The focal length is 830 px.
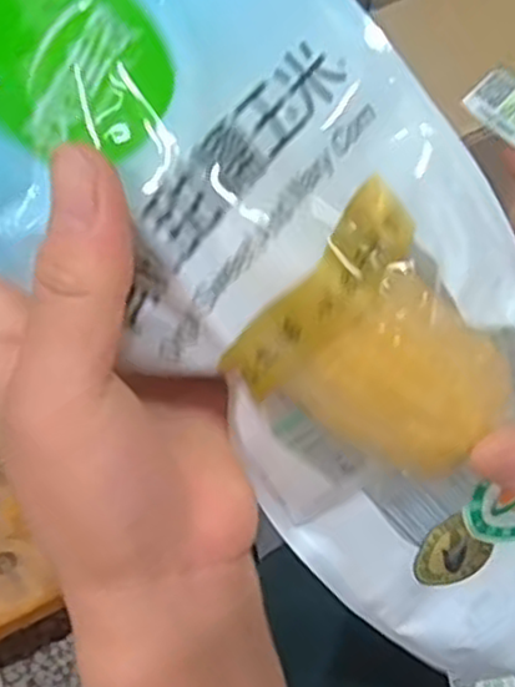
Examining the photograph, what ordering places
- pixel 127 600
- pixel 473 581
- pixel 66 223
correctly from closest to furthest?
1. pixel 66 223
2. pixel 127 600
3. pixel 473 581

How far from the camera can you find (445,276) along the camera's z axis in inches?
8.73

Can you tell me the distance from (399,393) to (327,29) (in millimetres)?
88

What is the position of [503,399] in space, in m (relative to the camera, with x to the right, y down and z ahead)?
(0.071, 0.016, 0.233)

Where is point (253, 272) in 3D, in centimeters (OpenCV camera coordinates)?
(0.0, -1.5, 19.6)

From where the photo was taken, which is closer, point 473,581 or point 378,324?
point 378,324

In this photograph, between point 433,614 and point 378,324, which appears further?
point 433,614

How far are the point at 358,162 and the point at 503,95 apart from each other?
7.9 centimetres

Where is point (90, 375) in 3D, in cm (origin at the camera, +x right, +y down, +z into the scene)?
(-3.6, 0.8, 18.7)

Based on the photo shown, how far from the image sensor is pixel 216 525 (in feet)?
0.72

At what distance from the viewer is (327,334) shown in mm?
205

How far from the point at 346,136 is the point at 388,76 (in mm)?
19

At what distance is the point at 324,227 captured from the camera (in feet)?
0.67

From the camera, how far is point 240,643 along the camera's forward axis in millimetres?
223

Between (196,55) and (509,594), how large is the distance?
7.24 inches

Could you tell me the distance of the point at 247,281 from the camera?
19.6 cm

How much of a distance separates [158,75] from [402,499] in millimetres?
139

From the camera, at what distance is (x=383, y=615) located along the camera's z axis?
257 mm

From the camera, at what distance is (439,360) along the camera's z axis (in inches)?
8.53

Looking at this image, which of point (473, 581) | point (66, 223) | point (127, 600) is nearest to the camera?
point (66, 223)

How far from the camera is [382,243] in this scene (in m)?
0.21

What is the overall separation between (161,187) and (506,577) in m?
0.16

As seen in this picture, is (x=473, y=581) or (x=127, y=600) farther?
(x=473, y=581)
